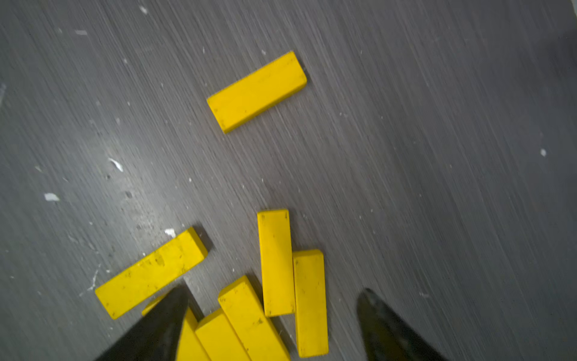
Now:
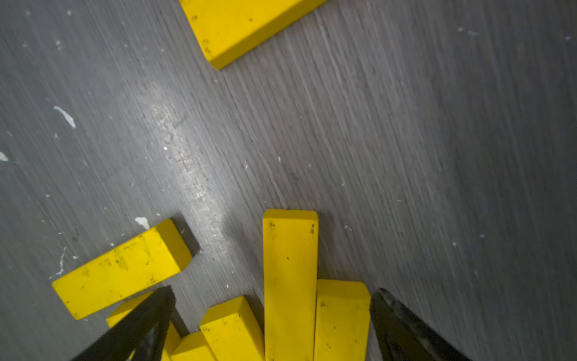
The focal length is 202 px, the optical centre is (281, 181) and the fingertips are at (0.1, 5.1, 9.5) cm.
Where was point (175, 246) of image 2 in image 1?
[199, 243]
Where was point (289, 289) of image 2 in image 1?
[277, 256]
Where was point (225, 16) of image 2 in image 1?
[233, 109]
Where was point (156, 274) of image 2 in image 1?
[186, 264]
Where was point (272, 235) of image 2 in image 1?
[263, 223]
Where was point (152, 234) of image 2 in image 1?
[185, 235]
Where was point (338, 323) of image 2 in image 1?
[307, 273]
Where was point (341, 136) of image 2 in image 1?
[295, 165]
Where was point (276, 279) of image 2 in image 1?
[268, 250]
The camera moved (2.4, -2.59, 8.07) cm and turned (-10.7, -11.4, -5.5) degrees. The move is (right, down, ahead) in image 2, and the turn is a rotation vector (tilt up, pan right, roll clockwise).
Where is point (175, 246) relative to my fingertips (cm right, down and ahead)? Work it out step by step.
Same point in image 1: (199, 243)
Lens distortion: small
Corrected for the turn = (199, 243) rotated by (10.7, 11.4, 5.5) degrees = (242, 196)
Disparity in x = 242 - 175 = 67 px
Pixels from centre = 242 - 281 = -39 px
Depth = (focal length * move right - pixels from centre * move ahead) / disparity = (202 * 2.4 - (-39) * 8.07) / 67 = (484.8 - (-314.73)) / 67 = 799.53 / 67 = 11.9 cm
Right of the camera ≈ -6.2 cm
Down from the camera ≈ 3.6 cm
From the fingertips = (right, down, depth) - fingertips = (-6.2, 3.6, 11.9) - (0.1, 5.1, 9.5) = (-6.3, -1.5, 2.4) cm
Between the fingers? no
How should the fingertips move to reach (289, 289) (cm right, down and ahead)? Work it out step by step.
Same point in image 1: (277, 256)
Lens distortion: small
Corrected for the turn = (277, 256) rotated by (10.7, 11.4, 5.5) degrees = (312, 217)
Disparity in y = 217 - 289 = -72 px
Pixels from centre = 217 - 181 = 36 px
Depth = (focal length * move down - pixels from centre * move ahead) / disparity = (202 * (-2.59) - 36 * 8.07) / (-72) = (-523.18 - 290.52) / (-72) = -813.7 / (-72) = 11.3 cm
Right of the camera ≈ 0.5 cm
Down from the camera ≈ 5.6 cm
From the fingertips = (right, down, depth) - fingertips = (0.5, 5.6, 11.3) - (0.1, 5.1, 9.5) = (0.4, 0.5, 1.8) cm
Between the fingers? maybe
